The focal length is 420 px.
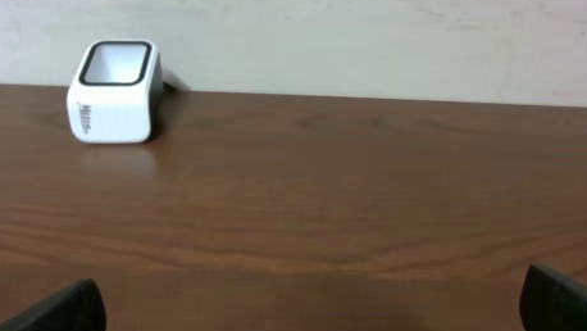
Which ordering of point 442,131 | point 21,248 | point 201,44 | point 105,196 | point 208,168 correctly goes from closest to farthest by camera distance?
point 21,248, point 105,196, point 208,168, point 442,131, point 201,44

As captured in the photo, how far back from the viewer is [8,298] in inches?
11.63

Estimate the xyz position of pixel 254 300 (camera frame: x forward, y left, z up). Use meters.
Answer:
(0.298, 0.028, -0.096)

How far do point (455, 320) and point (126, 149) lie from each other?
0.37 meters

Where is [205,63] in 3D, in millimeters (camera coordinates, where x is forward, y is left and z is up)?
(596, 125, 146)

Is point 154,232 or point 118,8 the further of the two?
point 118,8

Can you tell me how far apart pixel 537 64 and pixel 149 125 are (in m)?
0.53

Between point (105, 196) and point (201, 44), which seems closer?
point (105, 196)

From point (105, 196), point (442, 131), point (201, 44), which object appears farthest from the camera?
point (201, 44)

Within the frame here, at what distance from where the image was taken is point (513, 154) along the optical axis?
0.48 meters

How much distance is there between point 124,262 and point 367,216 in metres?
0.21

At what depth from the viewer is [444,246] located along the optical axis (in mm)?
347

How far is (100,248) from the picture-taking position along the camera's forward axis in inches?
13.35

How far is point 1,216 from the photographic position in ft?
1.21

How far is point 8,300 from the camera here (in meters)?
0.29

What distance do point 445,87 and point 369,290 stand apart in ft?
1.29

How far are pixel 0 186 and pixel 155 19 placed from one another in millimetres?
288

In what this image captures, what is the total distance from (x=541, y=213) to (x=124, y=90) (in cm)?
44.2

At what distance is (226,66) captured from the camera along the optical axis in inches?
23.47

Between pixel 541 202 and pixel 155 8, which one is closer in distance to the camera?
pixel 541 202

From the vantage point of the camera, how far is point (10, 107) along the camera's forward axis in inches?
21.77

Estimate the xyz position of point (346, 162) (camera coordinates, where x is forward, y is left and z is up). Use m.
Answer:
(0.458, -0.059, 0.004)

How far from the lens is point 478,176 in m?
0.44
